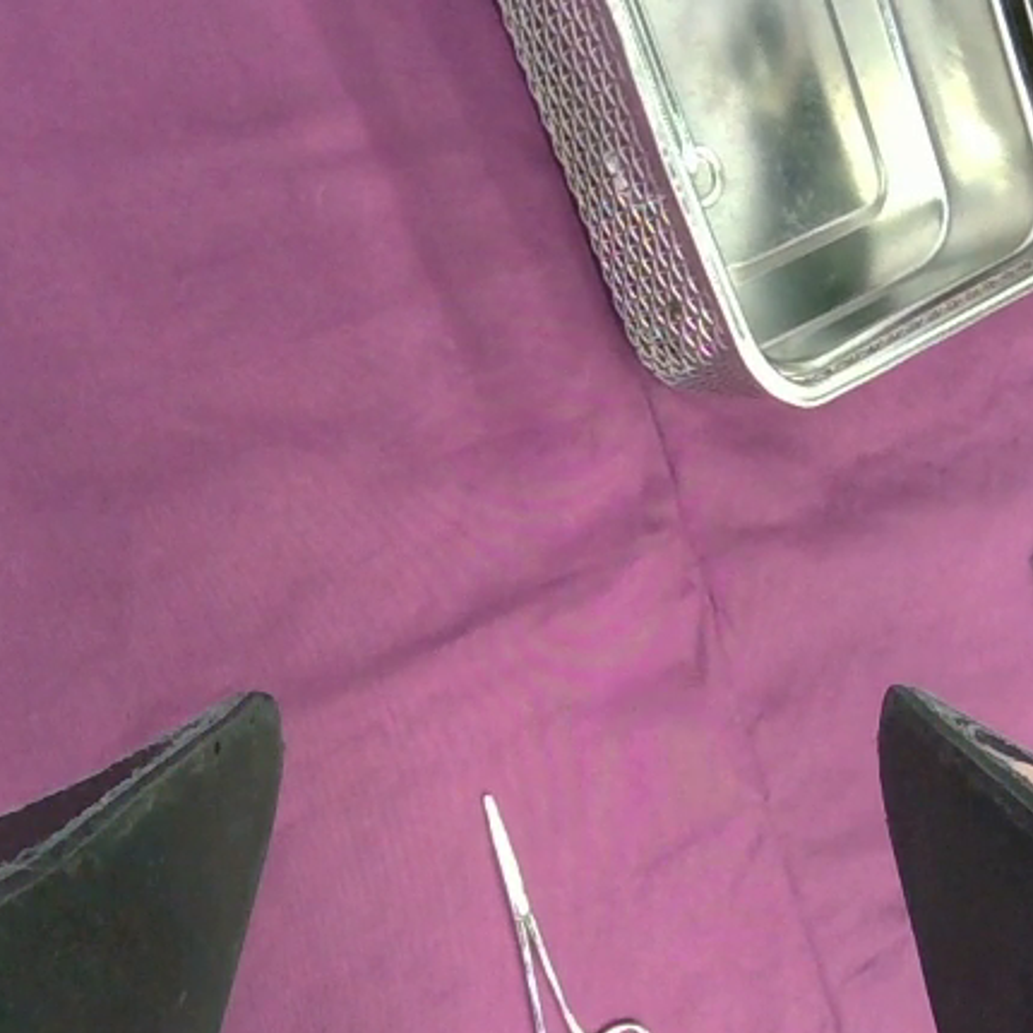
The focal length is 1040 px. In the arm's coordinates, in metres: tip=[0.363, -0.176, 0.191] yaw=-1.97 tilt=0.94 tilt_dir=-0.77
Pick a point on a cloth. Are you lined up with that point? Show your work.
Cloth: pixel (109, 407)
Going straight down, the gripper lands at: (311, 627)
Offset right in the image ~ -0.054 m
Offset up in the image ~ 0.062 m
Image right, in the arm's axes = (cos(yaw), sin(yaw)) = (cos(-1.97), sin(-1.97)) = (-0.389, -0.921)
Image up, in the arm's axes = (-sin(yaw), cos(yaw)) = (0.921, -0.389)
Move = offset right * image right + offset up * image up = -0.054 * (-0.389, -0.921) + 0.062 * (0.921, -0.389) = (0.078, 0.026) m
New position = tip + move = (0.363, -0.176) + (0.078, 0.026) = (0.441, -0.150) m
Distance to move = sqrt(0.078**2 + 0.026**2) = 0.082 m
Lined up (within 0.02 m)? 0.082 >= 0.02, so no
